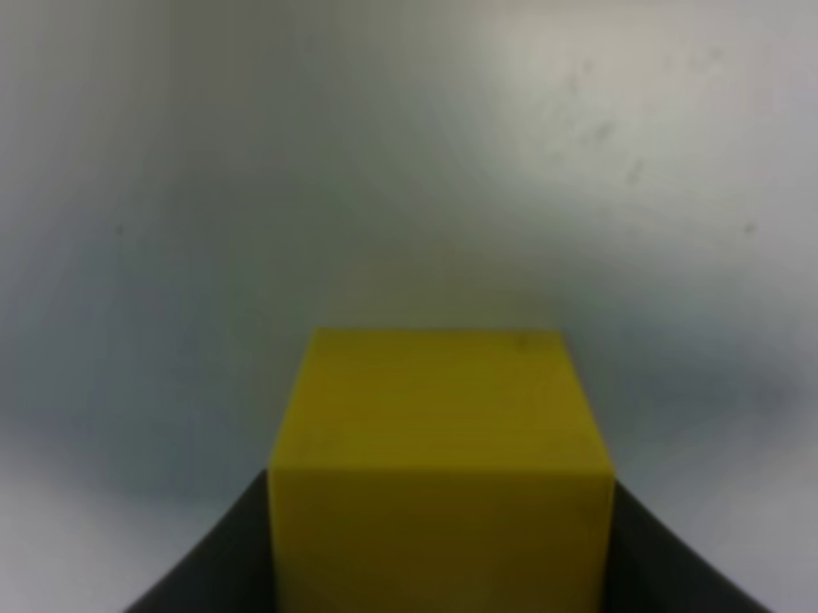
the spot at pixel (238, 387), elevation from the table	0.0 cm
